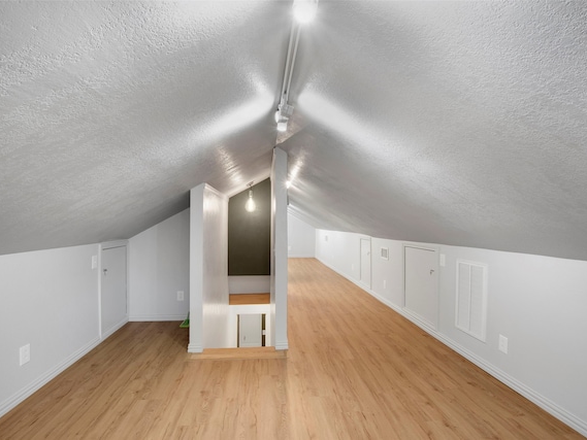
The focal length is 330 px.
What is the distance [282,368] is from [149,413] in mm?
1307

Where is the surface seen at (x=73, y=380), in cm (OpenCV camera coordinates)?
(-201, 147, 301)

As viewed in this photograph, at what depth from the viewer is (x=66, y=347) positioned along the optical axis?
3.27 metres

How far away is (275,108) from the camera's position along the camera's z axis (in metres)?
2.88

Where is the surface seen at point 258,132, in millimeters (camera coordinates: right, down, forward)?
(-356, -888, 3342)

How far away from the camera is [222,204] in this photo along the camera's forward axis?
583 centimetres

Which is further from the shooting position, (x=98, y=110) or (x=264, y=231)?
(x=264, y=231)

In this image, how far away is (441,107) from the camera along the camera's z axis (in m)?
1.69

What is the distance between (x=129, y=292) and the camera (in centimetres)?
497

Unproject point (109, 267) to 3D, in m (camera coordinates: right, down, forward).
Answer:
(-2.37, 0.61, 4.27)

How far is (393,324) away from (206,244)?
290cm

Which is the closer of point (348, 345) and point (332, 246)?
point (348, 345)

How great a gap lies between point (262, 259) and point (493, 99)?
240 inches

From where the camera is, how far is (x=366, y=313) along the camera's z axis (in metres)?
5.38

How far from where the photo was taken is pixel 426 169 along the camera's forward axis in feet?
7.88

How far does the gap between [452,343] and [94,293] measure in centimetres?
422

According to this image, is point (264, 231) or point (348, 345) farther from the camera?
point (264, 231)

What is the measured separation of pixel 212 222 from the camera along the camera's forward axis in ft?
15.0

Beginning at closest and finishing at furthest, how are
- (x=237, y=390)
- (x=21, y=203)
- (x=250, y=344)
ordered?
(x=21, y=203) → (x=237, y=390) → (x=250, y=344)

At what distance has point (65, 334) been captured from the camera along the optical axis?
3.25 metres

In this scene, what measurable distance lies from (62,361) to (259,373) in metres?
1.91

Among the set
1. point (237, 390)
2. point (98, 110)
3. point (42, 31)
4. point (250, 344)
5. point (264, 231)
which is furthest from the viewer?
point (250, 344)

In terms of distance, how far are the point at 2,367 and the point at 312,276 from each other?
7182 millimetres
